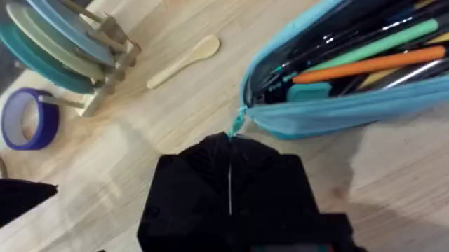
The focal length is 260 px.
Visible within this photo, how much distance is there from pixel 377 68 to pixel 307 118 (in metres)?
0.07

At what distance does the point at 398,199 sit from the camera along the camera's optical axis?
0.23m

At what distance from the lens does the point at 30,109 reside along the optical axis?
417 mm

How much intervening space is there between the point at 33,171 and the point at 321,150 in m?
0.43

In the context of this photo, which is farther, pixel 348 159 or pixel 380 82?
pixel 348 159

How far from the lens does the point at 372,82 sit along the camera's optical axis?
218 millimetres

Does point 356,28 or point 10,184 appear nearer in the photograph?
point 10,184

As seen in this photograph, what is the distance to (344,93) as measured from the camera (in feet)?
0.73

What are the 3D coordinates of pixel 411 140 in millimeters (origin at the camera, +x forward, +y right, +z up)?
(233, 168, -16)

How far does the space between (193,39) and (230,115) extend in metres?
0.11

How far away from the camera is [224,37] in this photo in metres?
0.31

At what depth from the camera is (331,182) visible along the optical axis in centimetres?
25.4

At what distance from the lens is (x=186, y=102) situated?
317mm

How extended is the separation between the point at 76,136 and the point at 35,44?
14.8 centimetres

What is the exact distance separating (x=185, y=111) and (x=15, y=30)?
19.5cm

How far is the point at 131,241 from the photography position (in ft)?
1.08

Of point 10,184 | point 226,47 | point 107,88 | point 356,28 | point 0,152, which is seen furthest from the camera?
point 0,152

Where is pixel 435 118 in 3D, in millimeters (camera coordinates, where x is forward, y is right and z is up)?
(228, 185, 3)

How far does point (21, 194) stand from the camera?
17.8cm

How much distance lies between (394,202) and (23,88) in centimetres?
49.8

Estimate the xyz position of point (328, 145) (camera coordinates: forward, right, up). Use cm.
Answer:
(25.7, 10.1, -2.4)

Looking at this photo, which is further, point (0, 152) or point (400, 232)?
point (0, 152)

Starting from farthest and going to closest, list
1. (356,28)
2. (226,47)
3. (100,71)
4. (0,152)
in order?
1. (0,152)
2. (100,71)
3. (226,47)
4. (356,28)
